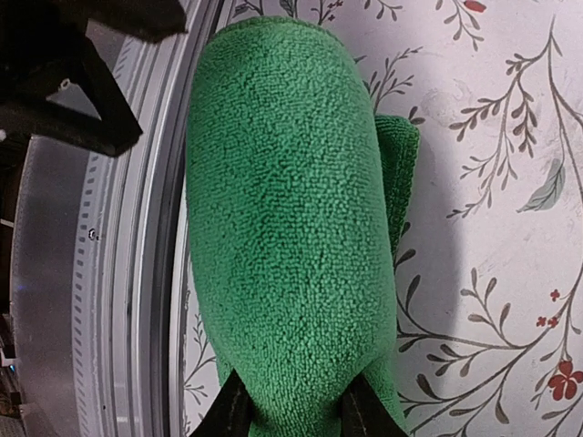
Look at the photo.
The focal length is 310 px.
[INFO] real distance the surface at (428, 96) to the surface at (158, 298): 8 in
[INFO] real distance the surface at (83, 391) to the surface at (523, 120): 15 in
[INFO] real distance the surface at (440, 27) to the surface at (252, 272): 5 in
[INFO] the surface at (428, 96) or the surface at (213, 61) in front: The surface at (213, 61)
